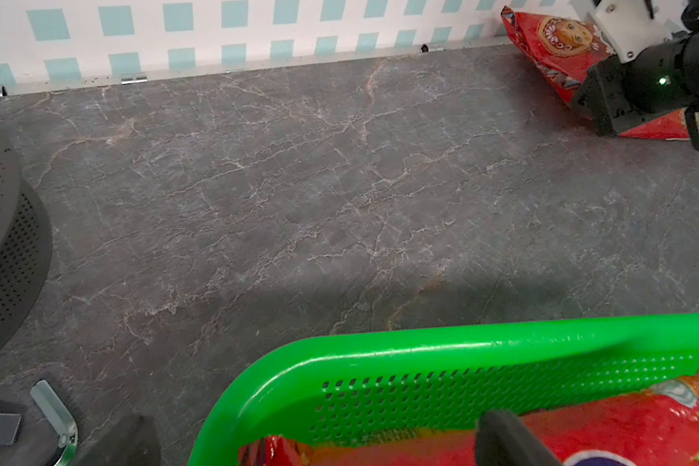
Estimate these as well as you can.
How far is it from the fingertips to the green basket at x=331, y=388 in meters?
0.131

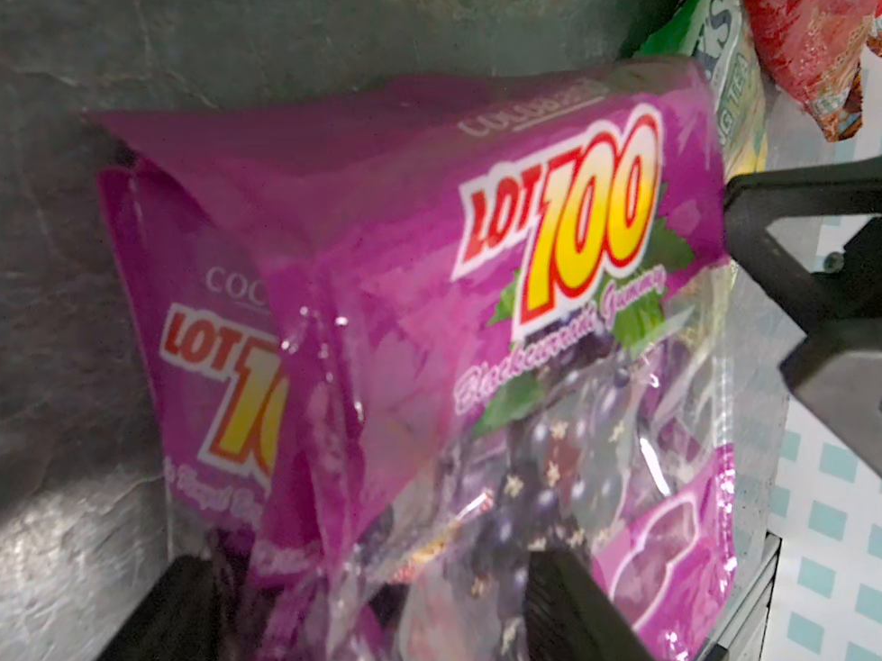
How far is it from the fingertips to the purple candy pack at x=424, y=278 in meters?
0.048

